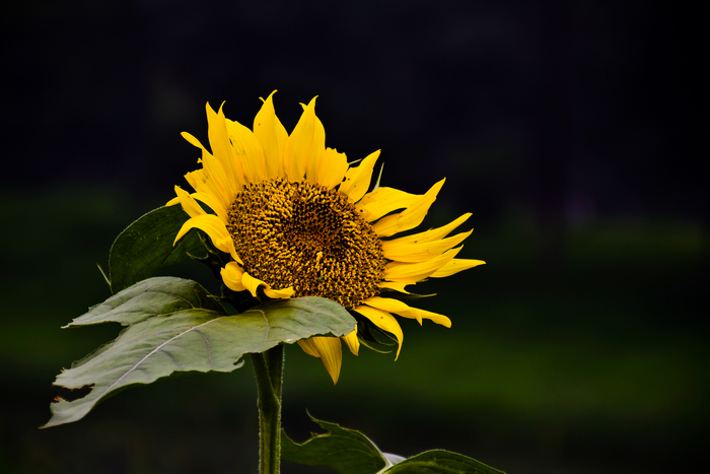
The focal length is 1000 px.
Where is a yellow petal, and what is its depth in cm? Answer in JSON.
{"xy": [420, 249], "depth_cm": 62.3}
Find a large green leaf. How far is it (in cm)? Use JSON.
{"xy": [185, 338], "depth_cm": 49.5}
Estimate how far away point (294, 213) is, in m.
0.595
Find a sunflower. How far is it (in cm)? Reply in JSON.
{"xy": [313, 223], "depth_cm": 59.9}
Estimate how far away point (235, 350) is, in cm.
47.9
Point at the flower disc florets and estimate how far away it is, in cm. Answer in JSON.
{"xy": [306, 241], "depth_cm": 59.4}
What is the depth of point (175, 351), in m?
0.483
